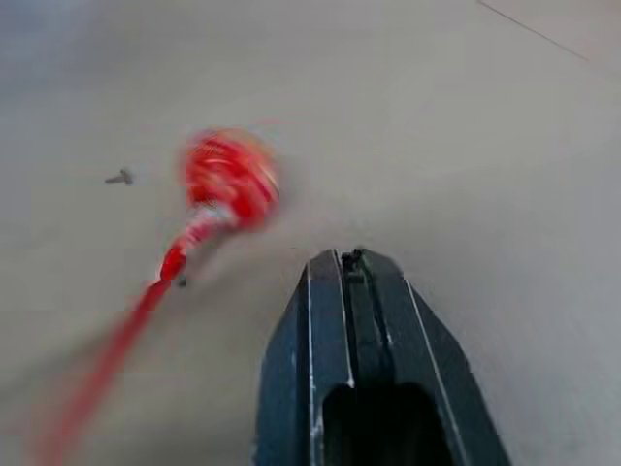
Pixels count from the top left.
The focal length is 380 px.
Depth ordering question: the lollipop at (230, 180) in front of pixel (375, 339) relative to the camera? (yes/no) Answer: no
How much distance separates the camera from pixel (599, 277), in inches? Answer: That's 4.2 in.
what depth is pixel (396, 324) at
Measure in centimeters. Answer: Pixel (396, 324) sits about 6.5 cm away.
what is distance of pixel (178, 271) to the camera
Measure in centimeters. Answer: 10.1 cm or so.
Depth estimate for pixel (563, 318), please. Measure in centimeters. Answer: Close to 9.7 cm.
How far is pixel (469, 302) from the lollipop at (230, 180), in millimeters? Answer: That's roughly 73 mm.
